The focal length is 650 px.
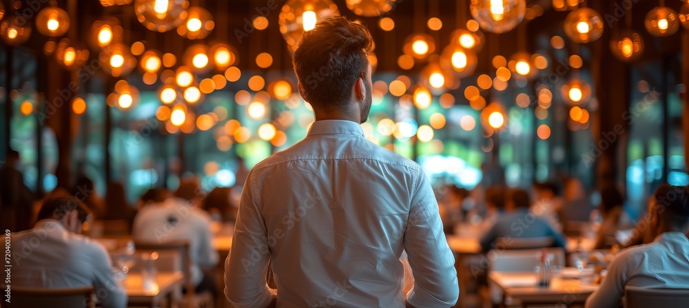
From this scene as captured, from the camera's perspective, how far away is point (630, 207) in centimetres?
909

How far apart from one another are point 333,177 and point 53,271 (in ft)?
6.84

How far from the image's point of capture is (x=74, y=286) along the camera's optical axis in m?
3.23

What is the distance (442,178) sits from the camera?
55.1 ft

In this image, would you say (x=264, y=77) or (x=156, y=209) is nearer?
(x=156, y=209)

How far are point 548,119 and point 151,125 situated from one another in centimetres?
915

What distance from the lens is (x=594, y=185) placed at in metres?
10.8

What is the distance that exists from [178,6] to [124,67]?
7.16 feet

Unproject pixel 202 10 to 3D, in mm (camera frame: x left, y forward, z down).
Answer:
(1102, 5078, -1116)

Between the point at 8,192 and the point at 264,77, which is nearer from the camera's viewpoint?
the point at 8,192

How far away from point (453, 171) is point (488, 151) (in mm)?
1142

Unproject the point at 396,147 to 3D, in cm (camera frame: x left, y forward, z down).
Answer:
(-131, 1638, -17)

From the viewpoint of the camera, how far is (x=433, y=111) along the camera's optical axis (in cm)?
1675

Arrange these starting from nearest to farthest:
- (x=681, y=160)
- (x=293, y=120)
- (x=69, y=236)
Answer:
(x=69, y=236) → (x=681, y=160) → (x=293, y=120)

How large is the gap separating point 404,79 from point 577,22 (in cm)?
804

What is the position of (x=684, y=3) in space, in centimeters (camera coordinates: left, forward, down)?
(-203, 389, -90)

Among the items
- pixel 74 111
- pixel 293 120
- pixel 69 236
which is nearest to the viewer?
pixel 69 236

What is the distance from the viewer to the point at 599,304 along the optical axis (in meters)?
3.10

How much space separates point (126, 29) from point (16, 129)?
3.22 m

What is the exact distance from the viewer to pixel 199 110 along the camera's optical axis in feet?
53.0

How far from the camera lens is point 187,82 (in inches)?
270

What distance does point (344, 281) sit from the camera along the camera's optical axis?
175 cm

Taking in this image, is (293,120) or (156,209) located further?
(293,120)
